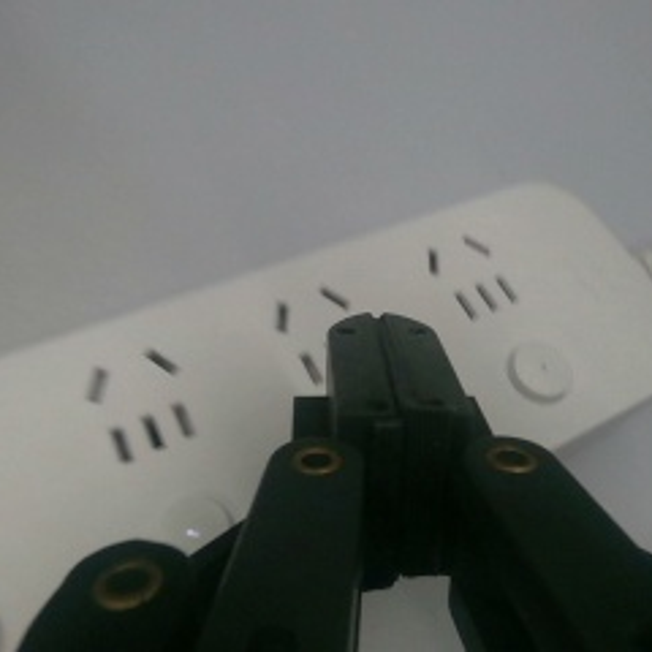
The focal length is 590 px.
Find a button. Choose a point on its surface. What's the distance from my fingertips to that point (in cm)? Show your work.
Where the fingertips would meet: at (358, 360), depth ≈ 11.2 cm
Button: at (539, 365), depth ≈ 13.6 cm
Forward = object depth - fingertip depth = 13.6 - 11.2 = 2.4 cm
Right of the fingertips ≈ 4.4 cm
Down from the fingertips ≈ 0.3 cm
Straight-line distance = √(forward² + right² + down²) = √(2.4² + 4.4² + 0.3²) = 5.0 cm
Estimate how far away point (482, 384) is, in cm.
13.3
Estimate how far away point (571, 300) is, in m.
0.148
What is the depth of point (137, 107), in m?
0.208
